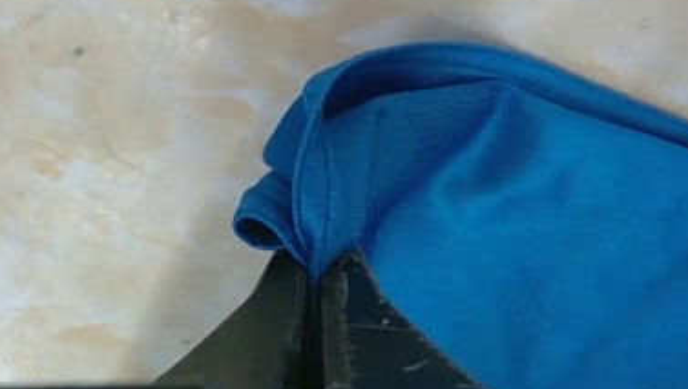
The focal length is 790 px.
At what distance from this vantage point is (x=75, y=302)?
7.78 inches

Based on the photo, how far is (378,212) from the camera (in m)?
0.19

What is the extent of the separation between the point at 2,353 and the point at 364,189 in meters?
0.10

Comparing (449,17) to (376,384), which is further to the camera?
(449,17)

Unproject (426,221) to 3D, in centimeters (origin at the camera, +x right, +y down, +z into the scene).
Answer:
(2.0, 0.6, 19.3)

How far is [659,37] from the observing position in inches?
7.14

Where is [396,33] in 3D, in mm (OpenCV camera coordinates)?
(12, -36, 177)

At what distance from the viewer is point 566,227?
0.20m

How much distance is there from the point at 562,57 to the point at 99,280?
12.4 cm

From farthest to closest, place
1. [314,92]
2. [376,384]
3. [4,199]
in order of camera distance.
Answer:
[4,199]
[314,92]
[376,384]

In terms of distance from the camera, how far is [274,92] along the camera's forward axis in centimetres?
18.1

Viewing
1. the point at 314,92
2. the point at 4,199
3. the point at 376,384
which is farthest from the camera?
the point at 4,199

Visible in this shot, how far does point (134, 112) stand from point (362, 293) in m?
0.09

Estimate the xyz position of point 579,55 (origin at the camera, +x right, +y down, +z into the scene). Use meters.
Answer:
(0.054, -0.032, 0.182)

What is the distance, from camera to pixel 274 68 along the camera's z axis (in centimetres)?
17.9

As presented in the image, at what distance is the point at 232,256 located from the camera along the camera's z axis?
19.6 cm

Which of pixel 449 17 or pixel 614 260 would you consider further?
pixel 614 260

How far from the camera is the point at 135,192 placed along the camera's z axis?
18.8 centimetres

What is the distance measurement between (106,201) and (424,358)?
0.12 metres

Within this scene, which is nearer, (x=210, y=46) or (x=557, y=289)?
(x=210, y=46)

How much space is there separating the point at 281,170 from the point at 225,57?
0.113 ft

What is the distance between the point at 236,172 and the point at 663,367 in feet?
0.40

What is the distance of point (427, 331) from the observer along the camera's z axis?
206 mm
